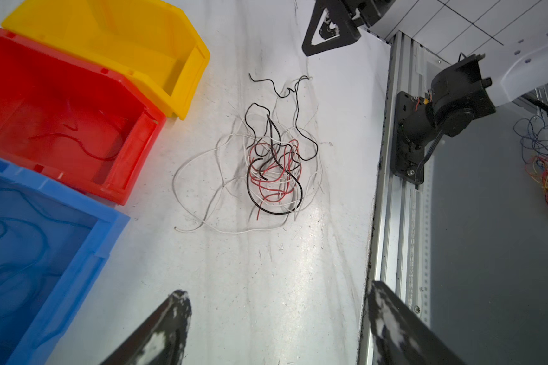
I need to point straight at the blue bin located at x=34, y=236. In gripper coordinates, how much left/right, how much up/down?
0.248 meters left, 0.069 meters down
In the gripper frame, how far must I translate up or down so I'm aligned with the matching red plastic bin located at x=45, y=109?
0.037 meters up
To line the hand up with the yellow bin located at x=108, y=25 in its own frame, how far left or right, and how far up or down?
0.228 meters left, 0.131 meters up
